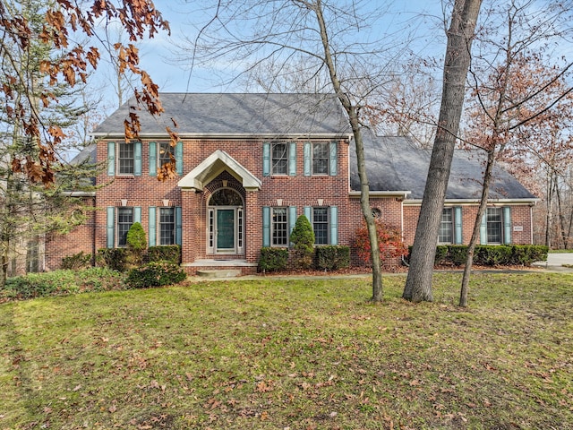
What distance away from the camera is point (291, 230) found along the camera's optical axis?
13.9 meters

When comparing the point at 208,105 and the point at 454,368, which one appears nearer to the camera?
the point at 454,368

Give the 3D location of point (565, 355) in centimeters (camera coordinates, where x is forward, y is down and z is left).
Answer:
(479, 197, -392)

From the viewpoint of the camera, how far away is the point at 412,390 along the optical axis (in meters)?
3.89

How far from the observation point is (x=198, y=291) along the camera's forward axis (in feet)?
31.7

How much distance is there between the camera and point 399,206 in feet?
47.2

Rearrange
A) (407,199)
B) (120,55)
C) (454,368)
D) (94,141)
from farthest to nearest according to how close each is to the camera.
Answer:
(407,199), (94,141), (454,368), (120,55)

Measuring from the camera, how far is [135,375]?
4.42m

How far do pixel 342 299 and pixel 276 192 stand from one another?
6747 mm

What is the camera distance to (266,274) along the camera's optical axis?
1276cm

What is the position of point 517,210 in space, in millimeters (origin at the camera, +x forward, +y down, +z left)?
(16062, -190, -10912)

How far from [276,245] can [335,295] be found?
5623mm

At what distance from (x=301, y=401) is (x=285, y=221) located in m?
10.7

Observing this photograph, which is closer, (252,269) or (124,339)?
(124,339)

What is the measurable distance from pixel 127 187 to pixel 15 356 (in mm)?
9794

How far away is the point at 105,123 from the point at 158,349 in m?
12.3

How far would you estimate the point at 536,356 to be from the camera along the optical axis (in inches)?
188

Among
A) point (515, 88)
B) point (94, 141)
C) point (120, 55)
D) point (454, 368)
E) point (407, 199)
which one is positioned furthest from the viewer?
point (407, 199)

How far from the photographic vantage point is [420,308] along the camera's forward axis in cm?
721

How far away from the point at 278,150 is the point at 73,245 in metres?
9.34

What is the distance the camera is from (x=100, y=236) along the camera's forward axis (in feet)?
45.7

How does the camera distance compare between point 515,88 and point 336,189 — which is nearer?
point 515,88

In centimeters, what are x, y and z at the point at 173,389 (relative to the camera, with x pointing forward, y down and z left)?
(406, 207, 135)
